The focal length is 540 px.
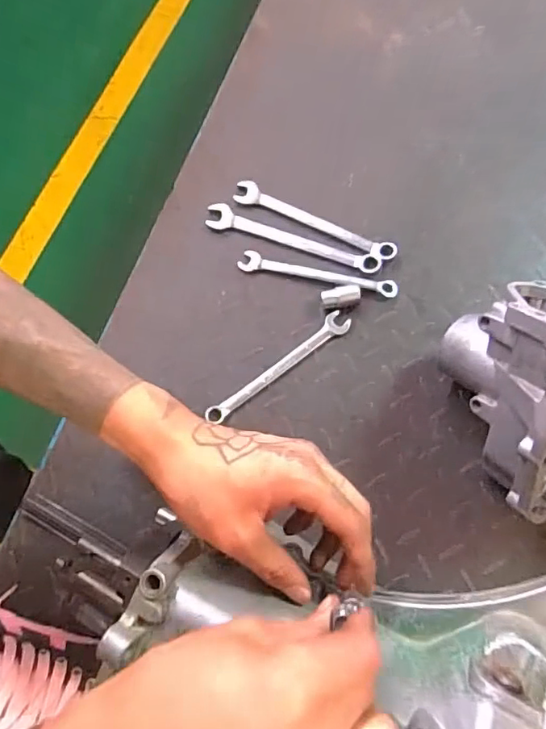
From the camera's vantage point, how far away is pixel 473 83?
66.1 centimetres

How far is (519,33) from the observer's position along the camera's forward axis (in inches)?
26.55

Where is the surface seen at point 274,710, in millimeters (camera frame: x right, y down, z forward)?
(1, 139, 217)

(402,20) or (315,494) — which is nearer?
(315,494)

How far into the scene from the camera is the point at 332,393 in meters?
0.538

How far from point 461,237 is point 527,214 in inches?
3.13

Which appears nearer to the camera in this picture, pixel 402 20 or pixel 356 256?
pixel 356 256

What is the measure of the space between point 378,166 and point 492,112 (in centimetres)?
16.4

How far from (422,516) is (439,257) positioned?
0.275m

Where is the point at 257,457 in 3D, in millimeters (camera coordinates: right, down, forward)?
(-9, 53, 307)

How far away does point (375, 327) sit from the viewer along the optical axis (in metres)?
0.557

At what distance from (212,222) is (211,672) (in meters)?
0.469

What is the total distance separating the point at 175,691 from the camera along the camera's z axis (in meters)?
0.235

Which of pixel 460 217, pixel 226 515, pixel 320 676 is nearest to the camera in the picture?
pixel 320 676

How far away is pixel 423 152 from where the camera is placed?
2.061ft

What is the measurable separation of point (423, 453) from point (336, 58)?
508 millimetres

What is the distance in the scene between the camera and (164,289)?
0.570 m

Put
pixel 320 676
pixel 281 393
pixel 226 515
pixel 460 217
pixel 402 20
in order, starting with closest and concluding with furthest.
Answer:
pixel 320 676 < pixel 226 515 < pixel 281 393 < pixel 460 217 < pixel 402 20

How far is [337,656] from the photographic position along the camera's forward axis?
23.3cm

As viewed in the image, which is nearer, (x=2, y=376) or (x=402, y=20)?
(x=2, y=376)

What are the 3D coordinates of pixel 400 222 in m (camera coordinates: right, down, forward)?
(0.143, -0.160, 0.604)

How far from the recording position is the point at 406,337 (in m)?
0.555

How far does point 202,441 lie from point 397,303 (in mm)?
323
